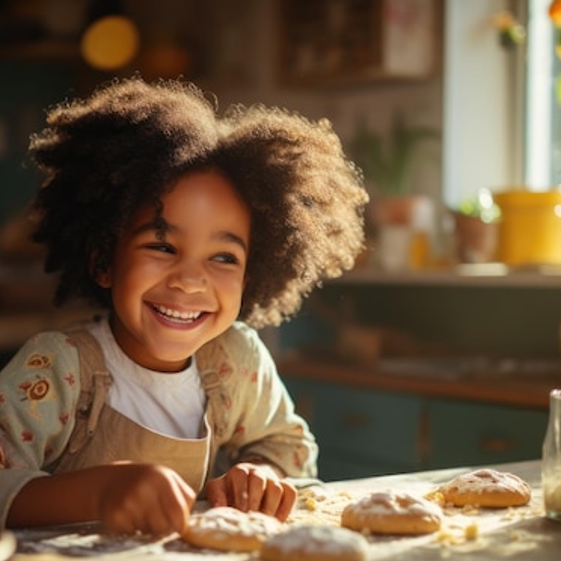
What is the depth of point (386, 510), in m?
1.231
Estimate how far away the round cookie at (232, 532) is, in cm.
116.0
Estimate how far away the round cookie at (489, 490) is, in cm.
137.5
